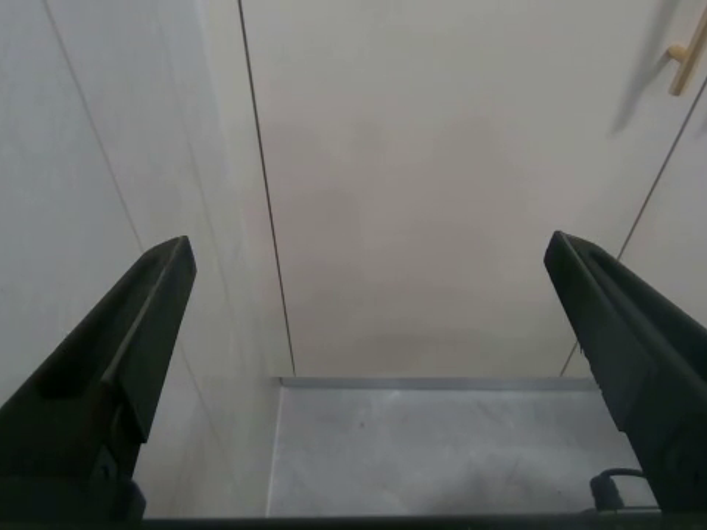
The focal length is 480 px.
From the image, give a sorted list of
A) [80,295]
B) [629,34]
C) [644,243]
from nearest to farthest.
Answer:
[80,295] < [629,34] < [644,243]

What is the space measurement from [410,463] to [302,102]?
570mm

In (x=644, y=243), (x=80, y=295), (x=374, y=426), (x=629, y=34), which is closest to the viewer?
(x=80, y=295)

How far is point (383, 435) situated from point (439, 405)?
0.355ft

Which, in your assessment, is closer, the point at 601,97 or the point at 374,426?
the point at 601,97

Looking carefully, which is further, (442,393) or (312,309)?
(442,393)

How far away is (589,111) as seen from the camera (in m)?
0.425

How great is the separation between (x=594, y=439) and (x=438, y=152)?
1.938ft

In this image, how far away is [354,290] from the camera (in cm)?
56.8

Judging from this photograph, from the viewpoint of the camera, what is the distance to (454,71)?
39.5cm

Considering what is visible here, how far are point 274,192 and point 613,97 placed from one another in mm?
311

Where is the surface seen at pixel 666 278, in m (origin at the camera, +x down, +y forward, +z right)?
(0.016, 0.570, 0.365)

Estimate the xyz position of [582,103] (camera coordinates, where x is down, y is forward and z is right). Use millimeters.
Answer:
(-139, 420, 197)

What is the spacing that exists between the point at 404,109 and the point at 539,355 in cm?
42.3

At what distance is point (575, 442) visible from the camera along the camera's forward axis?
772mm

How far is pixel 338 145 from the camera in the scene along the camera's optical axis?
17.13 inches

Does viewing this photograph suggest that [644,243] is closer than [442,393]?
Yes

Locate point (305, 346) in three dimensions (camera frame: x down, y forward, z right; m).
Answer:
(0.110, 0.643, -0.065)

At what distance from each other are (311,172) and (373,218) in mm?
83

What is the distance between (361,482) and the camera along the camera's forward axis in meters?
0.715

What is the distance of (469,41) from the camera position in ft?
1.243

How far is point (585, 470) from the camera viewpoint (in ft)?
2.444

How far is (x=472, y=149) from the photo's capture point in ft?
1.461
